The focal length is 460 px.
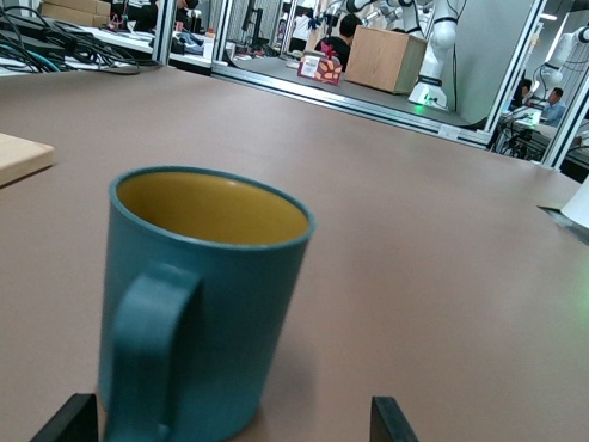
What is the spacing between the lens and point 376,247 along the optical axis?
44.5 centimetres

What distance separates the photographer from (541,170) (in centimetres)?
126.8

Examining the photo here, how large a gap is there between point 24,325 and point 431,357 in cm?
23.4

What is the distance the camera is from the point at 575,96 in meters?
1.353

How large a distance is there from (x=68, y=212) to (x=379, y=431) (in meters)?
0.297

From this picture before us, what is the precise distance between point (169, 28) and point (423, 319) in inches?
48.87

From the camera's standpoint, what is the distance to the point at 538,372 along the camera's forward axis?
31.0 centimetres

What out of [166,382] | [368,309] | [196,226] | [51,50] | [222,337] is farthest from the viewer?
[51,50]

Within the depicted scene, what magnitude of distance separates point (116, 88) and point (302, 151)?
38.9 cm

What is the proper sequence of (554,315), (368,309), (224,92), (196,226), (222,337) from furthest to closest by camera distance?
(224,92)
(554,315)
(368,309)
(196,226)
(222,337)

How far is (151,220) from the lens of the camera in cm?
19.7

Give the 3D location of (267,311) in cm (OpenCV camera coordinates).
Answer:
(-1.0, 3.4, 17.3)

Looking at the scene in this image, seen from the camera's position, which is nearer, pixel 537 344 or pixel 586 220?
pixel 537 344

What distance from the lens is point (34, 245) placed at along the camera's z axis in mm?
291

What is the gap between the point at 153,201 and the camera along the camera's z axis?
197 mm

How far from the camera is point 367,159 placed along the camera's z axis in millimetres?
817

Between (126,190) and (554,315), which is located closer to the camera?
(126,190)

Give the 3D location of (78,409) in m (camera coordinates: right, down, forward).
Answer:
(-0.064, 0.056, 0.131)

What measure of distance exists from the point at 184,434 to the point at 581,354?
0.307 metres

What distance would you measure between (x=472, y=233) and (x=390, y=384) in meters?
0.355

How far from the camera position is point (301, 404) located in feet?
0.733

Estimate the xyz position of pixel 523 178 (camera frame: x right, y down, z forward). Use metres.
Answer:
(0.507, -0.094, 1.057)

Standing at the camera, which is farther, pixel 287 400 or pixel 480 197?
pixel 480 197
